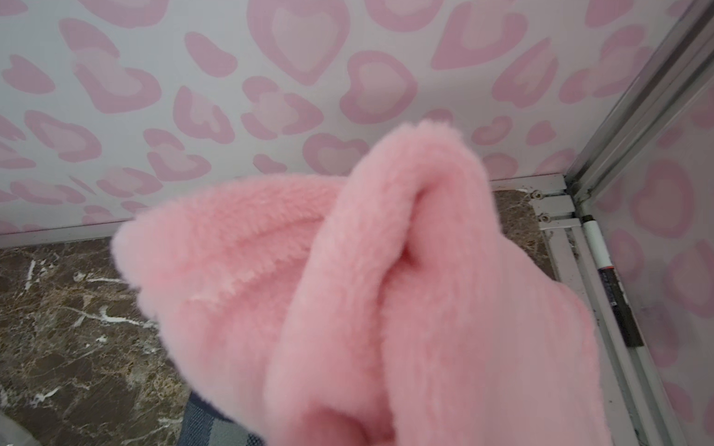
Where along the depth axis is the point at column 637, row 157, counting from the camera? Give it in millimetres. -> Close to 319 mm.
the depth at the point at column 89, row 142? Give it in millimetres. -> 326 mm or so.
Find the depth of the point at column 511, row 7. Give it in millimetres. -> I'd estimate 229 mm.
